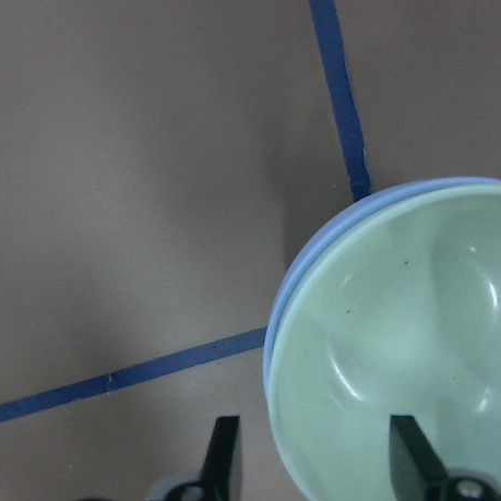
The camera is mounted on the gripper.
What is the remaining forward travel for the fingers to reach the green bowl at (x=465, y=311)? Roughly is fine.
7 cm.
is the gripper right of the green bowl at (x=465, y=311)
No.
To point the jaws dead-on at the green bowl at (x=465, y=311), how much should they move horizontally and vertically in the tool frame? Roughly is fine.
7 cm right / 3 cm up.
